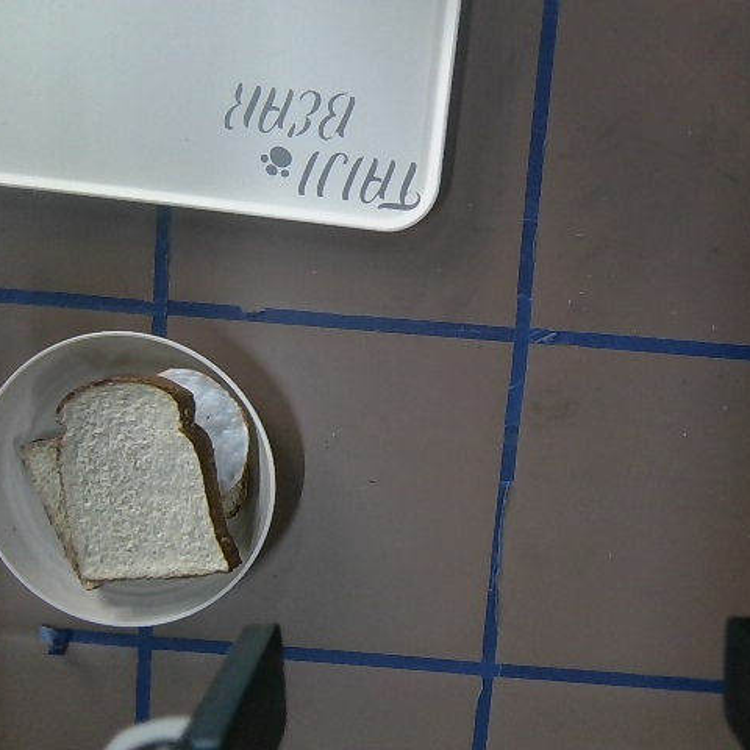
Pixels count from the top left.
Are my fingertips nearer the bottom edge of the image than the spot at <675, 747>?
no
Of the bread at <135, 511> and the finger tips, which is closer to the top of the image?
the bread at <135, 511>
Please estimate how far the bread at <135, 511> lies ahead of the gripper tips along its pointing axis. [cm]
29.1 cm
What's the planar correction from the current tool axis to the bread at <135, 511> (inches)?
left 8.3 in; down 2.3 in
